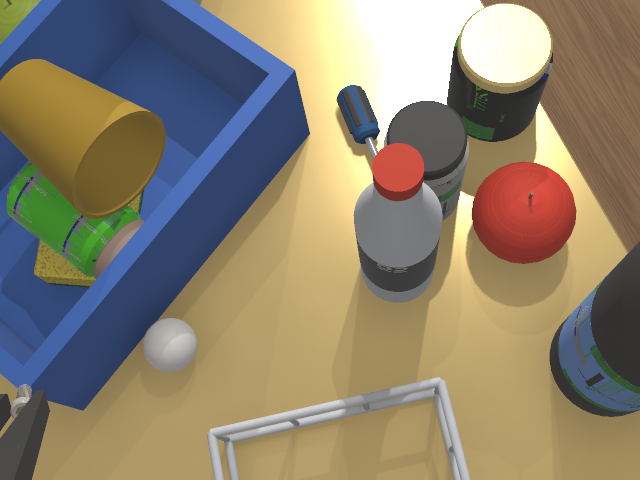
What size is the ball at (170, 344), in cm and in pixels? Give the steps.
Physical span ≈ 4.1 cm
Edges: (170, 318), (170, 371)
Apparent span = 371 - 318 = 53 px
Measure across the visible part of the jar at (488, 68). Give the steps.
Physical span ≈ 7.4 cm
Edges: (452, 56), (544, 87)
Apparent span = √((544 - 452)² + (87 - 56)²) = 97 px
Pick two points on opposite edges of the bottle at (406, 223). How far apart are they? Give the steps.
Physical span ≈ 5.8 cm
Edges: (354, 223), (441, 223)
Apparent span = 441 - 354 = 87 px
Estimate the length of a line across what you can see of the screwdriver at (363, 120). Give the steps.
Physical span ≈ 2.4 cm
Edges: (348, 127), (375, 116)
Apparent span = √((375 - 348)² + (127 - 116)²) = 29 px
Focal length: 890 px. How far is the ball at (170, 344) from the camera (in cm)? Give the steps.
Depth = focal length × physical span / apparent span = 890 × 4.1 / 53 = 68.8 cm
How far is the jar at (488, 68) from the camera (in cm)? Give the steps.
Depth = focal length × physical span / apparent span = 890 × 7.4 / 97 = 67.9 cm
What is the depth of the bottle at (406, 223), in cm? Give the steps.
Depth = focal length × physical span / apparent span = 890 × 5.8 / 87 = 59.3 cm
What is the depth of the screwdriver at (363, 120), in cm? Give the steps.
Depth = focal length × physical span / apparent span = 890 × 2.4 / 29 = 73.7 cm
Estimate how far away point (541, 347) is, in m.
0.705
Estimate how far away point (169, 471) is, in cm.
70.2
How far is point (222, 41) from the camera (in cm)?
66.9
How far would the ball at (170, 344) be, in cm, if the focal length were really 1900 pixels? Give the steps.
Depth = focal length × physical span / apparent span = 1900 × 4.1 / 53 = 147.0 cm
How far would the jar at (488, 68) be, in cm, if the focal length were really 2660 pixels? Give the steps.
Depth = focal length × physical span / apparent span = 2660 × 7.4 / 97 = 202.9 cm
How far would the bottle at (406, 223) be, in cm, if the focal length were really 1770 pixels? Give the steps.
Depth = focal length × physical span / apparent span = 1770 × 5.8 / 87 = 118.0 cm
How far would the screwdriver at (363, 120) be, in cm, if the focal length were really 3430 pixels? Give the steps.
Depth = focal length × physical span / apparent span = 3430 × 2.4 / 29 = 283.9 cm
